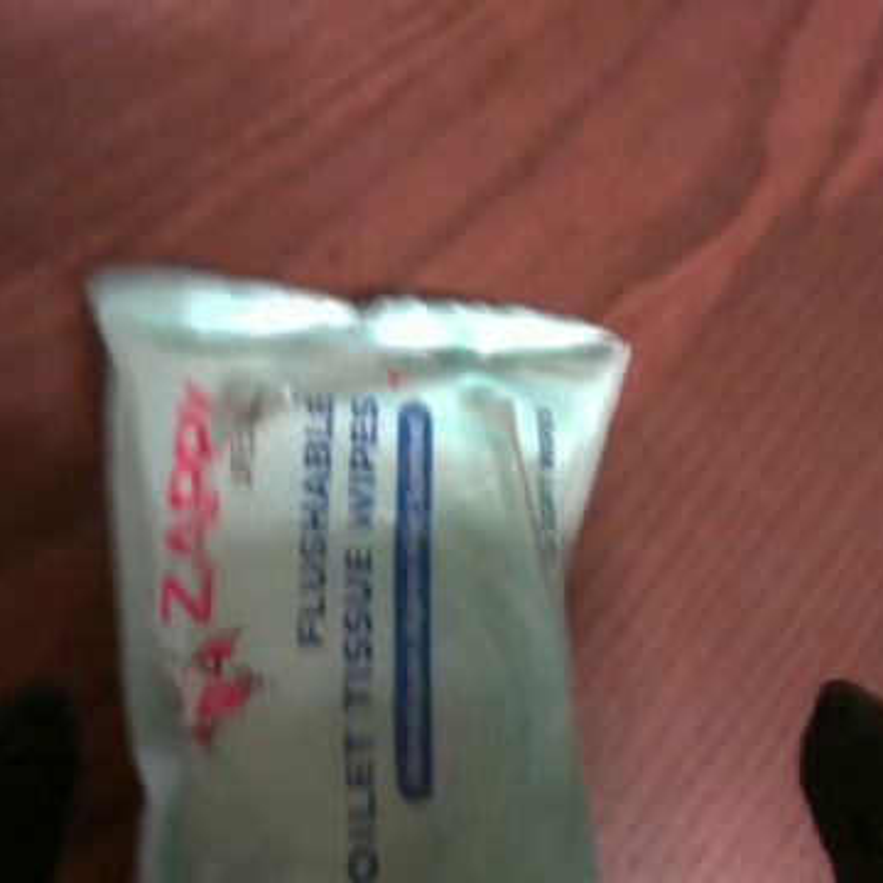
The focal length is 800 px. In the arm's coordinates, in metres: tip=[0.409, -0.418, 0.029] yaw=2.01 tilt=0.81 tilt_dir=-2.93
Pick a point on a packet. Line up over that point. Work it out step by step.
Packet: pixel (359, 445)
Where the gripper would land: (425, 724)
Error right in the image ≈ -0.010 m
Error up in the image ≈ 0.032 m
Image right, in the arm's axes = (cos(yaw), sin(yaw)) = (cos(2.01), sin(2.01)) = (-0.425, 0.905)
Image up, in the arm's axes = (-sin(yaw), cos(yaw)) = (-0.905, -0.425)
Move = error right × image right + error up × image up = -0.010 × (-0.425, 0.905) + 0.032 × (-0.905, -0.425) = (-0.025, -0.023) m
New position = tip + move = (0.409, -0.418) + (-0.025, -0.023) = (0.384, -0.441) m
Distance to move = √((-0.025)² + (-0.023)²) = 0.034 m
Lined up already (within 0.02 m)? 0.034 ≥ 0.02, so no
